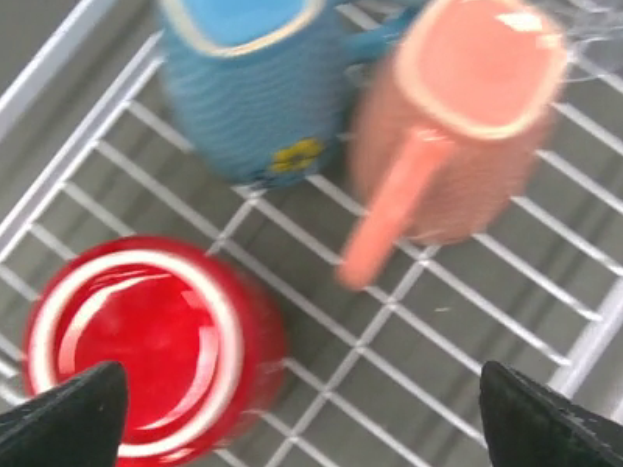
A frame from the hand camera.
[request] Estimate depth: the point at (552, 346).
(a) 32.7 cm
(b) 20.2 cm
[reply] a
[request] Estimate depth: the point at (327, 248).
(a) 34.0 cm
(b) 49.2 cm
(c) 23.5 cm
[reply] a
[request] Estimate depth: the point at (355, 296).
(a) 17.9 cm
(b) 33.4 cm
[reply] b
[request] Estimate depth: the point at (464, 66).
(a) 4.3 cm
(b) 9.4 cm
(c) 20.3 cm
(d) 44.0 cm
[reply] c
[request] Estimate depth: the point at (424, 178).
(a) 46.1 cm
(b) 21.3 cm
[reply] b
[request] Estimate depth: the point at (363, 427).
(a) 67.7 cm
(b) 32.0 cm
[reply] b
